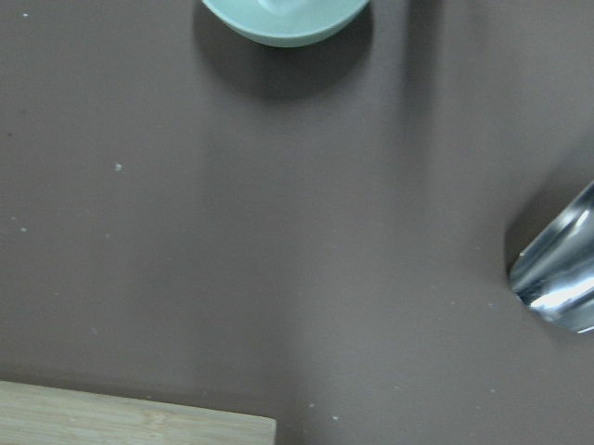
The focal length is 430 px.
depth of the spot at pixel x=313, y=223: 12.7 in
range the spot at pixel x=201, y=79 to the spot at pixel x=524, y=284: 11.1 in
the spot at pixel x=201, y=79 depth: 12.7 in
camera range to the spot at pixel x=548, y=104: 12.4 in
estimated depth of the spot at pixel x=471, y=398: 12.5 in
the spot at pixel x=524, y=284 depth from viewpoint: 12.2 in
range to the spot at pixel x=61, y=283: 12.9 in
